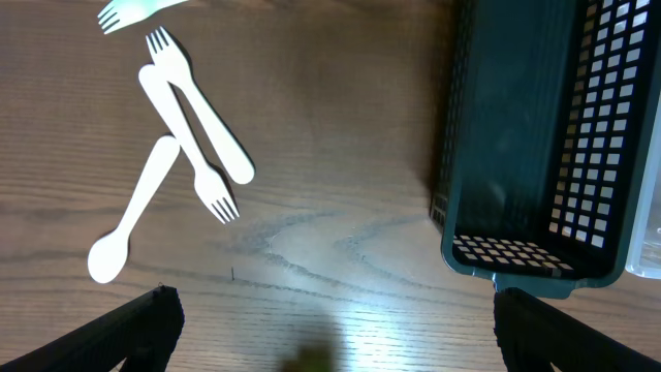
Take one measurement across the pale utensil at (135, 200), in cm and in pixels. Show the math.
Physical size ~ 16.1 cm
Endpoints: (95, 280), (168, 135)
Size in the image = sqrt((168 - 95)**2 + (280 - 135)**2) = 162 px
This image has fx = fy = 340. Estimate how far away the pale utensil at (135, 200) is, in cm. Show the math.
Depth = focal length * physical size / size in the image = 340 * 16.1 / 162 = 33.8 cm
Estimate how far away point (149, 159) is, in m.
0.31
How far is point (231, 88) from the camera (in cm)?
30.6
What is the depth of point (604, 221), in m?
0.24
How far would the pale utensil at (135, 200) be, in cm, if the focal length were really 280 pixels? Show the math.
Depth = focal length * physical size / size in the image = 280 * 16.1 / 162 = 27.8 cm
